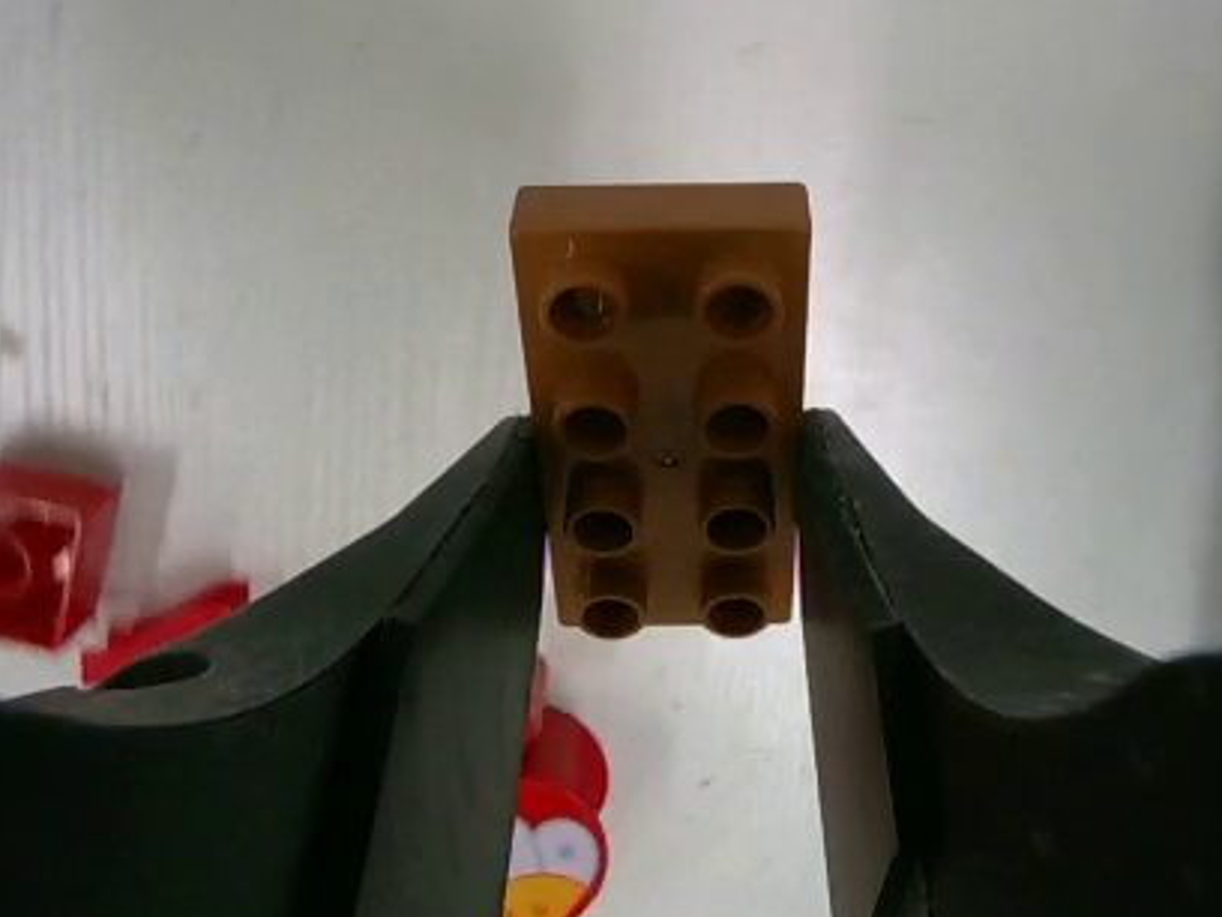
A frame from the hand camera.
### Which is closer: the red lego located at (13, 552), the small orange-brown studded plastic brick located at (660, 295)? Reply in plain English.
Between the red lego located at (13, 552) and the small orange-brown studded plastic brick located at (660, 295), the lens is nearest to the small orange-brown studded plastic brick.

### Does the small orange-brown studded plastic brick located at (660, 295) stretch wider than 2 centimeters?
Yes.

